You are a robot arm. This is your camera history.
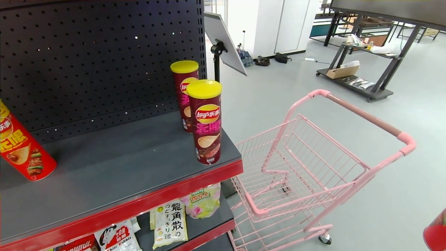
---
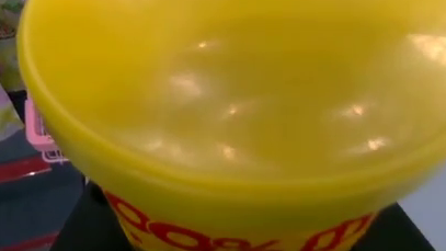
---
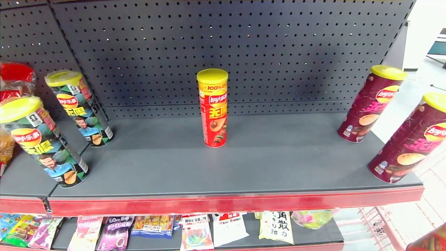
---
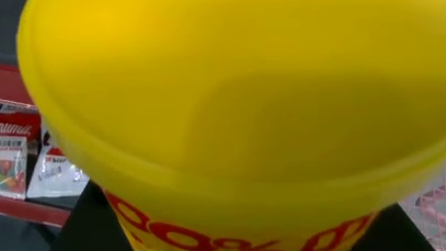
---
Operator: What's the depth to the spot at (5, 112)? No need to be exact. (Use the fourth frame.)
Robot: 0.73m.
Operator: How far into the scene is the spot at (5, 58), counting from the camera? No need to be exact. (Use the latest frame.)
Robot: 0.31m.
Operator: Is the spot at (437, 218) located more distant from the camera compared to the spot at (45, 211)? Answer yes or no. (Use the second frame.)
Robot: Yes.
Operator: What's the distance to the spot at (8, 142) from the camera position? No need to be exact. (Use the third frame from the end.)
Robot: 0.70m.
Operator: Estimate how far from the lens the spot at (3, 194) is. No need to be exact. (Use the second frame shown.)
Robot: 1.03m.
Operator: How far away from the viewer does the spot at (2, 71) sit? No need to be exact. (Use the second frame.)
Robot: 0.71m.
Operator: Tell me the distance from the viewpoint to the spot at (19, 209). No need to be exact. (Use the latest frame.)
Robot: 0.67m.
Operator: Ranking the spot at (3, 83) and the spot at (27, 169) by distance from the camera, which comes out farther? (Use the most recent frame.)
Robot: The spot at (27, 169).
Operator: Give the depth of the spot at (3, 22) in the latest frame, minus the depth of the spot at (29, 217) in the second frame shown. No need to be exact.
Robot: -0.68m.
